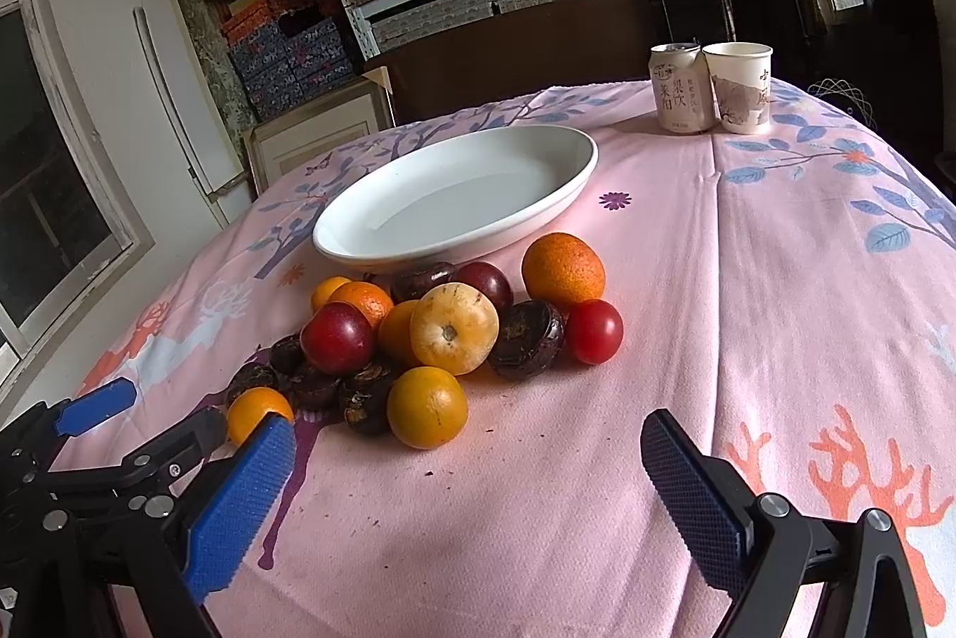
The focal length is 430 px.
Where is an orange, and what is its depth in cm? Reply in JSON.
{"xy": [427, 407], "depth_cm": 18.0}
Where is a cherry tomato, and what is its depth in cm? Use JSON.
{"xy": [595, 331], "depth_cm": 19.4}
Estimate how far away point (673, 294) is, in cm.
22.0
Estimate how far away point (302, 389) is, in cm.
23.1
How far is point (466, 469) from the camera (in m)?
0.18
